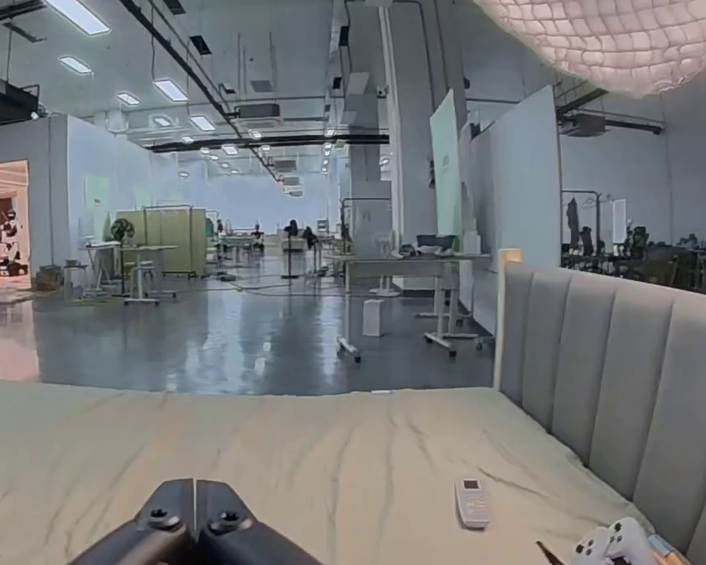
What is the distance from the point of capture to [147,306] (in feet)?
18.147

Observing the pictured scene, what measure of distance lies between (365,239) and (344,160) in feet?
4.362

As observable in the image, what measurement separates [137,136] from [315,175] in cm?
316.9

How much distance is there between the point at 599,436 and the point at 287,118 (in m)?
8.112

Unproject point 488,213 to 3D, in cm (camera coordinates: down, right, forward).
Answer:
(-58.9, 121.5, 410.3)

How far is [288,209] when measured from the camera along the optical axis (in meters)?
7.556

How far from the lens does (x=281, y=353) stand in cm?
365.5

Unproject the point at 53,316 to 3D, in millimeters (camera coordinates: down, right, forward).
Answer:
(412, -3418, 4634)

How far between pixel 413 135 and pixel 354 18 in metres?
2.477

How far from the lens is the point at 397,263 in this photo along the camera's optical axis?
3504mm

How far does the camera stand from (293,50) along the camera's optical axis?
780.7cm

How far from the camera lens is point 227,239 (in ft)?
23.893

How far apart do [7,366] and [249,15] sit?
23.026ft

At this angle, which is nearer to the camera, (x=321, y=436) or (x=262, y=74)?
(x=321, y=436)

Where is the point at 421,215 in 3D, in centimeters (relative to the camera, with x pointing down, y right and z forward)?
(-88.1, 94.4, 637.7)

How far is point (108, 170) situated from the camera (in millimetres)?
7039

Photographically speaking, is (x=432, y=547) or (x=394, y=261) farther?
(x=394, y=261)

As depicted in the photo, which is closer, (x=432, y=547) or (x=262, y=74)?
(x=432, y=547)

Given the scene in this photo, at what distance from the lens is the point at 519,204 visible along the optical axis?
3.340m

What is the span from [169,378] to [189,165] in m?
5.455

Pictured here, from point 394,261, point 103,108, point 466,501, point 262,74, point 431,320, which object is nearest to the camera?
point 466,501

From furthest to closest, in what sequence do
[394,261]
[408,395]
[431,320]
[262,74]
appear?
[262,74] > [431,320] > [394,261] > [408,395]

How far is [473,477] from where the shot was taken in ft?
2.719
